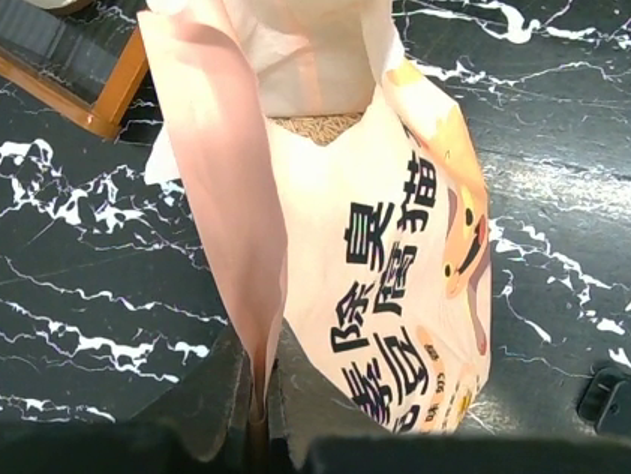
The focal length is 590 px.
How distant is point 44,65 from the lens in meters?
0.431

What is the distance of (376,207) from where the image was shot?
0.185 meters

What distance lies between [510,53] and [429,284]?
195 mm

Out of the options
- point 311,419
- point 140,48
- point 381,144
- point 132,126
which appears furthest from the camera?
point 132,126

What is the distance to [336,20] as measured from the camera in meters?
0.183

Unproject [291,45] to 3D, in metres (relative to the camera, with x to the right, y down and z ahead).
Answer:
(-0.008, -0.059, 0.183)

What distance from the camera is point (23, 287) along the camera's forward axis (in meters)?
0.440

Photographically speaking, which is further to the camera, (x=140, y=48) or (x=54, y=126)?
(x=54, y=126)

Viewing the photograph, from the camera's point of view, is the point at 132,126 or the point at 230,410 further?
the point at 132,126

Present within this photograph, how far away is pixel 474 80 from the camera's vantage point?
37.2 cm

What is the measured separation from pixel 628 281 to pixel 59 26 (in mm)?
426

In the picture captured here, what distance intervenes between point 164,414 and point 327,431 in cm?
2.3

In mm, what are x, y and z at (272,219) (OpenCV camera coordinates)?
(-9, -3, 113)

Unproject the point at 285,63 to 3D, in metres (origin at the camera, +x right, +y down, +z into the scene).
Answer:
(-0.010, -0.054, 0.184)

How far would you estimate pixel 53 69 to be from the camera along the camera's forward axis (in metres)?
0.430

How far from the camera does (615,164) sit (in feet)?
1.172

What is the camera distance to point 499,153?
1.213ft

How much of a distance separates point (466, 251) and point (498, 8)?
7.15 inches

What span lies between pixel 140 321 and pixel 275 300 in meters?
0.331

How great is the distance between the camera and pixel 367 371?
0.196 meters

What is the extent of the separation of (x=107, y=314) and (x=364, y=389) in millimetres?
290

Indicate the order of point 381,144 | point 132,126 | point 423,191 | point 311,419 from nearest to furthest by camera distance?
point 311,419 < point 381,144 < point 423,191 < point 132,126
